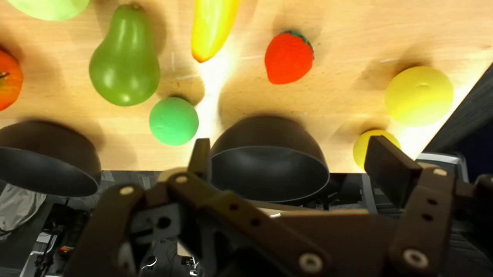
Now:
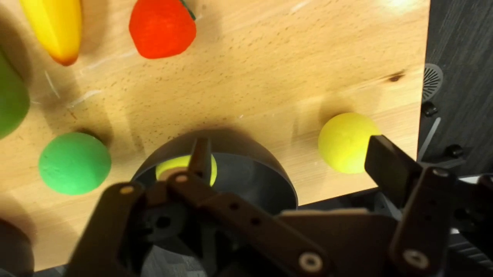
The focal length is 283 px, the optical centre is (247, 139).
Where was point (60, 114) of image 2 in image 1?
[168, 81]
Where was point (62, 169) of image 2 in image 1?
[171, 128]
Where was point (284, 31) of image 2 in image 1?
[367, 72]
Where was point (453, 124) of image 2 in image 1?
hidden
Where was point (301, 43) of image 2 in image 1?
[375, 81]
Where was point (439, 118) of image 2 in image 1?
hidden
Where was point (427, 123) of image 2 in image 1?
hidden
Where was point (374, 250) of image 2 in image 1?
on the gripper
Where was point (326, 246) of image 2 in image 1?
on the gripper
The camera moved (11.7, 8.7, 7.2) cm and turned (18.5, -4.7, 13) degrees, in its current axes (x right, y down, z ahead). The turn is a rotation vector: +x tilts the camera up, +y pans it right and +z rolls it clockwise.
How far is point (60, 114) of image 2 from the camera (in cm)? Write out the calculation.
Same point in image 1: (168, 81)
Lens distortion: small
Corrected for the turn = (168, 81) rotated by (-18.5, 4.7, -13) degrees = (192, 189)
Disparity in x = 192 - 60 = 132 px
Pixels from centre = 192 - 247 = -55 px
Depth = (focal length * move right - pixels from centre * move ahead) / disparity = (283 * 11.7 - (-55) * 7.2) / 132 = (3311.1 - (-396)) / 132 = 3707.1 / 132 = 28.1 cm
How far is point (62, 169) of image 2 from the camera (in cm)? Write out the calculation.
Same point in image 1: (171, 128)
Lens distortion: small
Corrected for the turn = (171, 128) rotated by (-18.5, 4.7, -13) degrees = (202, 236)
Disparity in x = 202 - 62 = 140 px
Pixels from centre = 202 - 247 = -45 px
Depth = (focal length * move right - pixels from centre * move ahead) / disparity = (283 * 11.7 - (-45) * 7.2) / 140 = (3311.1 - (-324)) / 140 = 3635.1 / 140 = 26.0 cm
